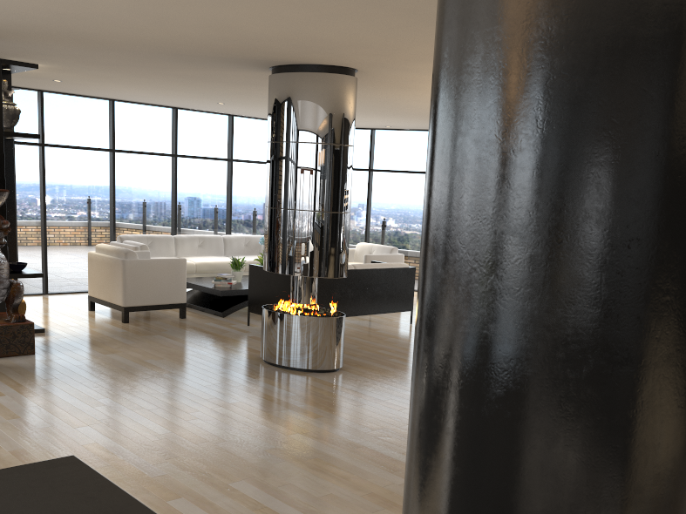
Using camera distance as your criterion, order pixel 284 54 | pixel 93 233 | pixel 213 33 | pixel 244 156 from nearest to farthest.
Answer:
pixel 213 33 < pixel 284 54 < pixel 93 233 < pixel 244 156

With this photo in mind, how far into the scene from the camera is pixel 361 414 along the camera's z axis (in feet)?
19.2

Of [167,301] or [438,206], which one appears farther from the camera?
[167,301]

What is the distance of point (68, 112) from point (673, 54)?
10.2 metres

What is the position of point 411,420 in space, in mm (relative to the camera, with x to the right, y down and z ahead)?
(208, 494, 2288)

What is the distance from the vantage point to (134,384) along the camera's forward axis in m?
6.41

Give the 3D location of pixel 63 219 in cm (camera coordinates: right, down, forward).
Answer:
(-389, -50, 1105)

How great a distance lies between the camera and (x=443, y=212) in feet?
7.05

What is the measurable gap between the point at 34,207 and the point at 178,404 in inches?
235

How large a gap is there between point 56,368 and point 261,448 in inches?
108

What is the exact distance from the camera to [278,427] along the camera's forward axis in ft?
17.8

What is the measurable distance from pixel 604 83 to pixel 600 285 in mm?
504

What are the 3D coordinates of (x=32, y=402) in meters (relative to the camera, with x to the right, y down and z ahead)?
(-2.31, 1.09, 5.77)

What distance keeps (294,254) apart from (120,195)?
5.38m

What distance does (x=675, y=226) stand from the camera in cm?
198

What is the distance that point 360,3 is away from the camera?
4522mm

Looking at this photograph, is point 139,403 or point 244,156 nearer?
point 139,403

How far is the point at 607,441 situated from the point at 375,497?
95.9 inches

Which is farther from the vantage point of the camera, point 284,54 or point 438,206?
point 284,54

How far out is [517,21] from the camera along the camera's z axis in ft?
6.53

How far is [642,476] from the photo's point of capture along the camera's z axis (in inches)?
80.5

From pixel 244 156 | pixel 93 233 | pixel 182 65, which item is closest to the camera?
pixel 182 65

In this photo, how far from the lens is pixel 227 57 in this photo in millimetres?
6807
